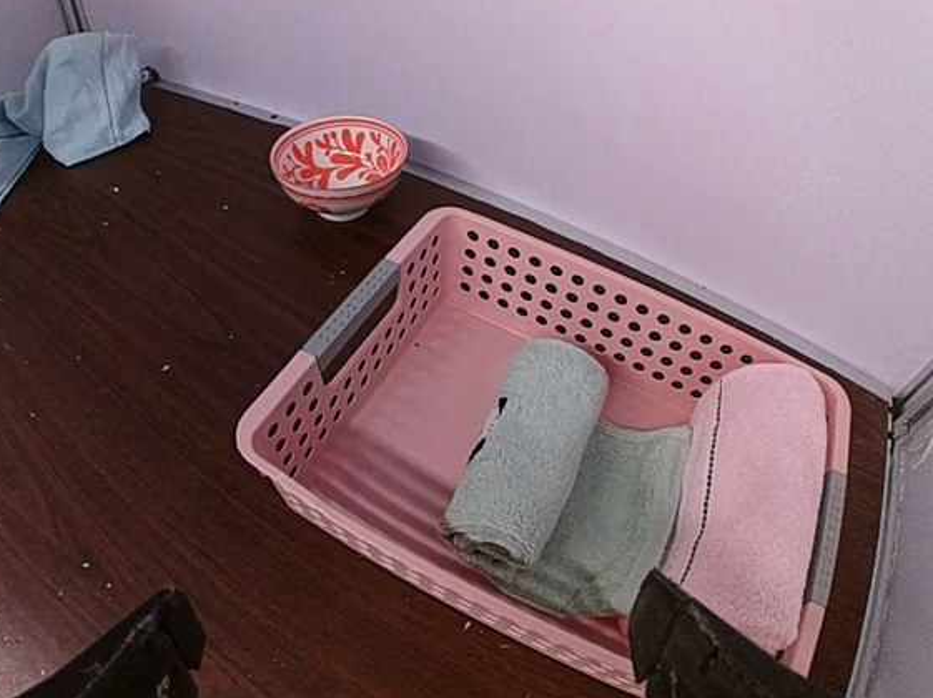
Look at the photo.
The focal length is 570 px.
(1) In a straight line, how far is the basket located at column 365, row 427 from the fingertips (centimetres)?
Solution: 26.0cm
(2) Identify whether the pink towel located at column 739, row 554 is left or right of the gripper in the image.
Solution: Right
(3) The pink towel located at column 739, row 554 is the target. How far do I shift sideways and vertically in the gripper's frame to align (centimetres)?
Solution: Right 15.4cm / down 10.0cm
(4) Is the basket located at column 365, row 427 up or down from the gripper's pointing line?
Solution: Down
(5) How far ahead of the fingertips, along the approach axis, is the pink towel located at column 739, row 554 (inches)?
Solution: 3.8in
